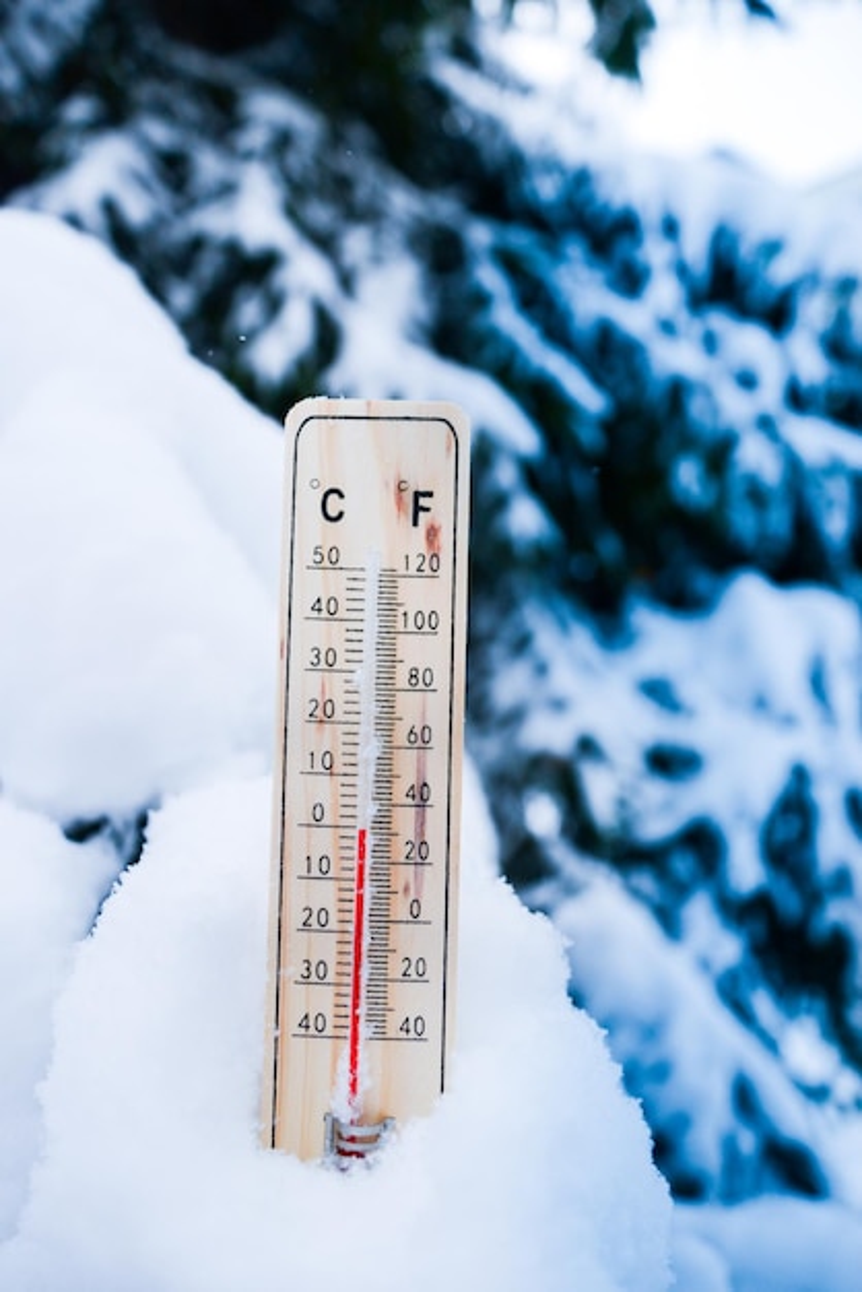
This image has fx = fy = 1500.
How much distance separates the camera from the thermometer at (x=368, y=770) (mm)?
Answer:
362
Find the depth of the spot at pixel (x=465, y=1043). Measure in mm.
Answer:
372
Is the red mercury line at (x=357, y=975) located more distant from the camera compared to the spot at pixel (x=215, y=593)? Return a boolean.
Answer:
False
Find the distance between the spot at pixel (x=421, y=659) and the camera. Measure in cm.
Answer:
36.5
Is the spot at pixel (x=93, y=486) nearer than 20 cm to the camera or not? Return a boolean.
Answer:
False
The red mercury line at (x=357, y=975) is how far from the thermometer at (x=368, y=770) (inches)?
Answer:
1.9
